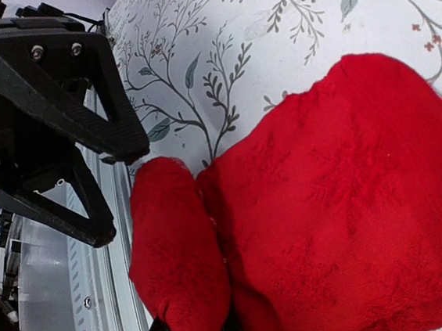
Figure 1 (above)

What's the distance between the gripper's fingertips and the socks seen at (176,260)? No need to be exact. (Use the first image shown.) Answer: approx. 3 cm
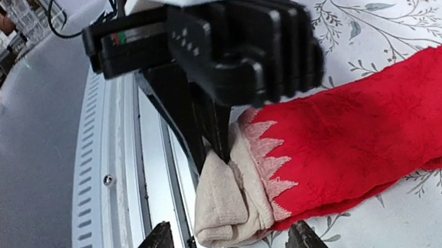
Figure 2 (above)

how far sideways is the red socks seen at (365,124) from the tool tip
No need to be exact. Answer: right 8 cm
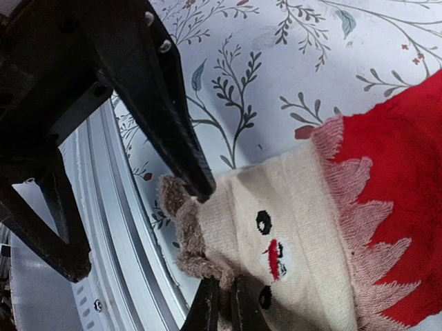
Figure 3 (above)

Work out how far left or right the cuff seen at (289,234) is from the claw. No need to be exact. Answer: right 2 cm
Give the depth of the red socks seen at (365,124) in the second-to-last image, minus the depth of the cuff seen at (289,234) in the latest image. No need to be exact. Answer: 6 cm
